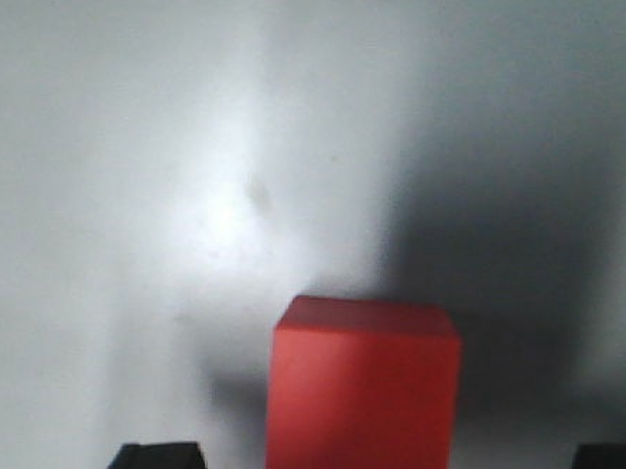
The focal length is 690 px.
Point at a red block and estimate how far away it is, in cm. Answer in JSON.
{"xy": [363, 370], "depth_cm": 12.6}
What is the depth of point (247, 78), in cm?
14.9
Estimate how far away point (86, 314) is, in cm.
15.9
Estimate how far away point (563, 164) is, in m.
0.15
